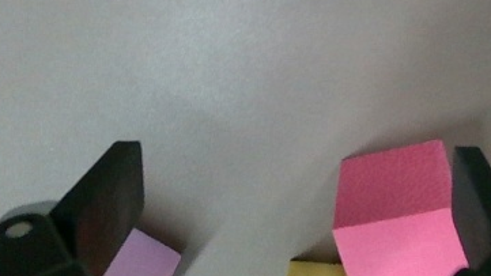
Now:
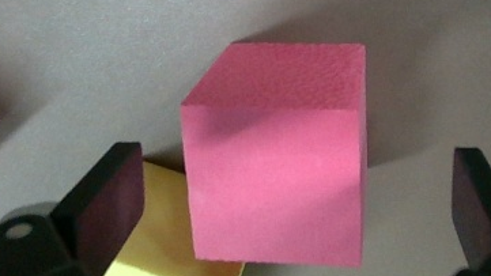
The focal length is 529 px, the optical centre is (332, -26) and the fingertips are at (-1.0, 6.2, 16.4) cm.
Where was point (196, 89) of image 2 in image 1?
[337, 212]
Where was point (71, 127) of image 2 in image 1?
[235, 248]
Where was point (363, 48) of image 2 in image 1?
[441, 143]
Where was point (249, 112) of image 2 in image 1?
[381, 224]
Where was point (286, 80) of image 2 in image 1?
[396, 190]
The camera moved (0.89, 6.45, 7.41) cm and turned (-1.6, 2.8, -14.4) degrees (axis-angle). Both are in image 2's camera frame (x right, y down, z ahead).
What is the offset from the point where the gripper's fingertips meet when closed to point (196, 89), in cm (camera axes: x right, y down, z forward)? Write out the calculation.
In image 1: (337, 212)
Lens distortion: small
With the camera's turn undone = (337, 212) rotated by (1.6, -2.8, 14.4) degrees = (254, 186)
Shift in y = 186 - 89 = 97 px
Pixels from centre = 186 - (-26) = 212 px
Depth = (focal length * move down - pixels from centre * move ahead) / shift = (529 * 6.45 - 212 * 7.41) / 97 = (3412.05 - 1570.92) / 97 = 1841.13 / 97 = 19.0 cm
Right of the camera = (x - centre x) * depth / focal length = (196 - 332) * 19.0 / 529 = -4.9 cm
Down from the camera = (y - centre y) * depth / focal length = (89 - (-26)) * 19.0 / 529 = 4.1 cm
From the fingertips = (right, down, depth) - fingertips = (-4.9, 4.1, 19.0) - (-1.0, 6.2, 16.4) = (-3.9, -2.1, 2.6) cm
Is that point where the fingertips would close? no
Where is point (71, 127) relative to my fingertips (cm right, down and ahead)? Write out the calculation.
In image 1: (235, 248)
Lens distortion: small
With the camera's turn undone = (235, 248) rotated by (1.6, -2.8, 14.4) degrees = (146, 197)
Shift in x = 146 - 71 = 75 px
Pixels from centre = 146 - 332 = -186 px
Depth = (focal length * move right - pixels from centre * move ahead) / shift = (529 * 0.89 - (-186) * 7.41) / 75 = (470.81 - (-1378.26)) / 75 = 1849.07 / 75 = 24.7 cm
Right of the camera = (x - centre x) * depth / focal length = (71 - 332) * 24.7 / 529 = -12.2 cm
Down from the camera = (y - centre y) * depth / focal length = (127 - (-26)) * 24.7 / 529 = 7.1 cm
From the fingertips = (right, down, depth) - fingertips = (-12.2, 7.1, 24.7) - (-1.0, 6.2, 16.4) = (-11.2, 0.9, 8.3) cm
Is that point where the fingertips would close? no
